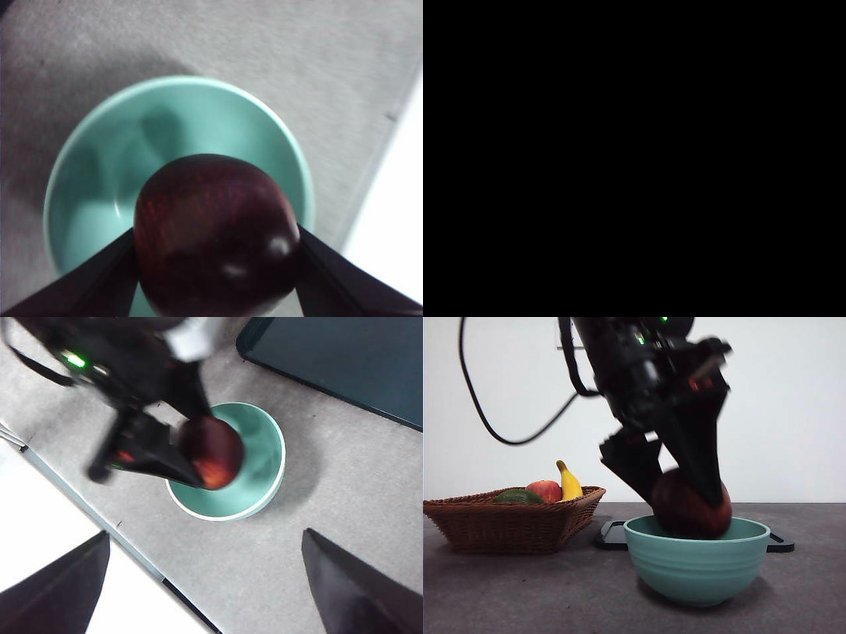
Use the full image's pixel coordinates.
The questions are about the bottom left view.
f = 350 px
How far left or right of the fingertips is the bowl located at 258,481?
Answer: Right: 2.0 in.
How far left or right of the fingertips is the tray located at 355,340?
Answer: Right: 6.3 in.
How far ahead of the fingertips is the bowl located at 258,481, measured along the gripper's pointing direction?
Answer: 8.3 in.
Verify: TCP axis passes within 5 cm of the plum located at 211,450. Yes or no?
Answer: Yes.
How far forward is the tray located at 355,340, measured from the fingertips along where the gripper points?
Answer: 11.7 in.
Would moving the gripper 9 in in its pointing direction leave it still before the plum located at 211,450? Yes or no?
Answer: No.
